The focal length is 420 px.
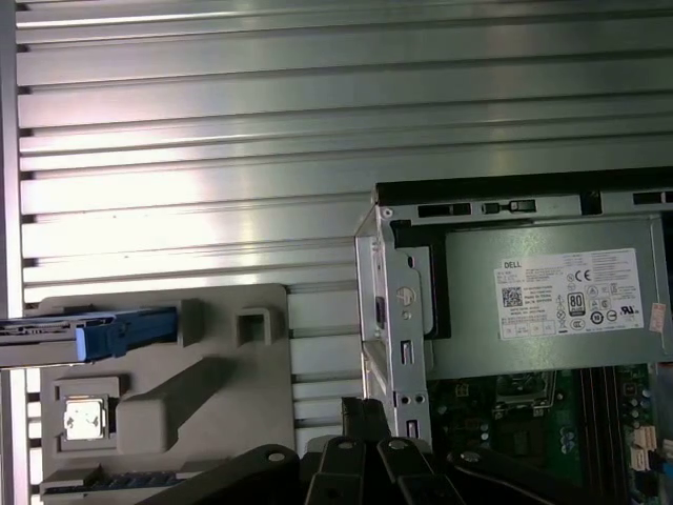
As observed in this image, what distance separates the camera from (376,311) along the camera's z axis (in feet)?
1.122

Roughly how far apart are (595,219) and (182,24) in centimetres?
38.1

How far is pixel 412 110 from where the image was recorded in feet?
1.261

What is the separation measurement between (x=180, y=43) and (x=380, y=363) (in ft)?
1.112

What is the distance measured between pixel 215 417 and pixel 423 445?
291 mm

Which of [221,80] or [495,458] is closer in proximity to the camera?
[495,458]

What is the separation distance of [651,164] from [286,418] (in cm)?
41.0

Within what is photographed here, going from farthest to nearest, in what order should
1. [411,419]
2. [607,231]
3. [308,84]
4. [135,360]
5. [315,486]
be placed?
1. [308,84]
2. [135,360]
3. [607,231]
4. [411,419]
5. [315,486]

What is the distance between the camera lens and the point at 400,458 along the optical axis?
10.5 cm

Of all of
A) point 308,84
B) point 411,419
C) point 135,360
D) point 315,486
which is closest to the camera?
point 315,486

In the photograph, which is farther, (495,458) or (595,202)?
(595,202)

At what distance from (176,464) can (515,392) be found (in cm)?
29.7

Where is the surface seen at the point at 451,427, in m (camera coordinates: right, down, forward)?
(0.097, 0.143, 0.349)

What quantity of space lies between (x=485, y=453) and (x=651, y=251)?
18.1cm

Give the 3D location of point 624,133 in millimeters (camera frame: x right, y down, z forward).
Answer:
(271, -118, 388)

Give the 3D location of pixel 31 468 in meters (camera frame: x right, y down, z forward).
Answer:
(-0.267, 0.184, 0.360)

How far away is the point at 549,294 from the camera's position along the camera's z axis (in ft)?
0.714

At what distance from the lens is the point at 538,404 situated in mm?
350

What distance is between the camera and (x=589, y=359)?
0.711 ft

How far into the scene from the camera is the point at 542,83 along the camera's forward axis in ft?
1.274

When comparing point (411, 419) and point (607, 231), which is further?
point (607, 231)

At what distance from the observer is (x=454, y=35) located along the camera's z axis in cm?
38.9

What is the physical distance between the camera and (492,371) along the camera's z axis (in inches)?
8.48
